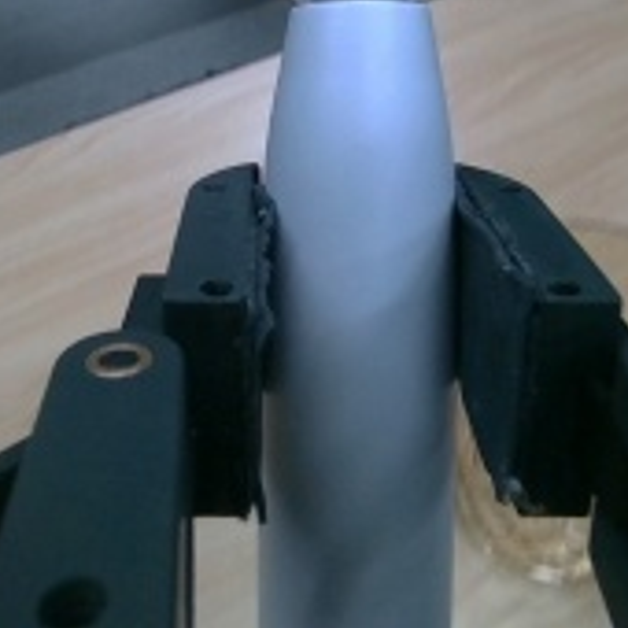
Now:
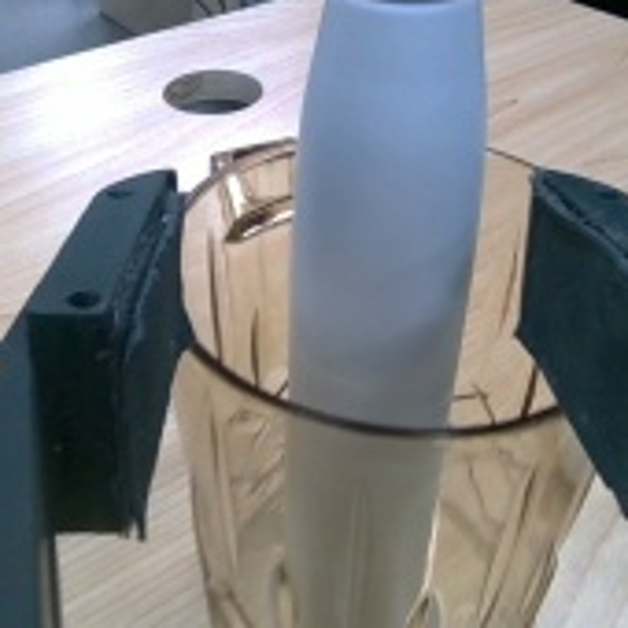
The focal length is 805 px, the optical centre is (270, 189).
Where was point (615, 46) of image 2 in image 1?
out of view
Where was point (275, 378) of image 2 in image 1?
hidden
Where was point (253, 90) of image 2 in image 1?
hidden
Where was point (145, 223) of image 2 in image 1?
on the gripper
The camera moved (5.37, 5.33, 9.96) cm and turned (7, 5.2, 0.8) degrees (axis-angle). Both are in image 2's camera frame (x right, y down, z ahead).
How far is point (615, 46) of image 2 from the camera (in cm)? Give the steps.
Same point in image 1: out of view, so can't triangulate
Depth ≈ 44.6 cm
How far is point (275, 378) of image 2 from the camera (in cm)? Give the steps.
Same point in image 1: hidden, so can't triangulate
Depth ≈ 17.0 cm
